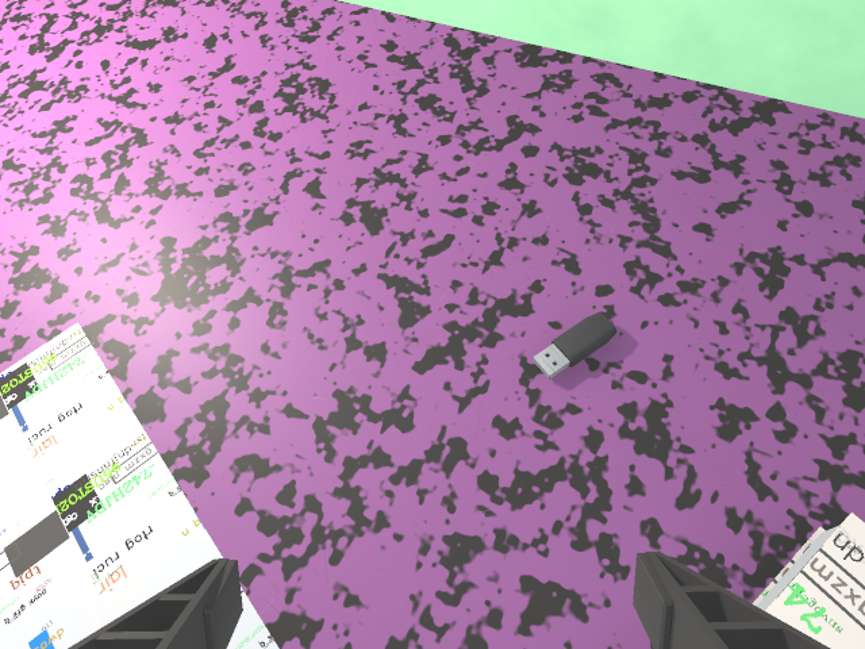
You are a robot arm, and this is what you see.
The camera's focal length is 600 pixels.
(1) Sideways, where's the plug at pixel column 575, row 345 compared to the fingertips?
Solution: 65 mm to the right
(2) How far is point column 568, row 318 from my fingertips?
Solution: approximately 196 mm
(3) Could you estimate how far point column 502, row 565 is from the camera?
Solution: approximately 243 mm
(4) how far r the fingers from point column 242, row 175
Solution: approximately 309 mm
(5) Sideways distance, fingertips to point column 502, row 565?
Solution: 27 mm to the right
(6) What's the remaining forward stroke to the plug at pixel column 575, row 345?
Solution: approximately 165 mm
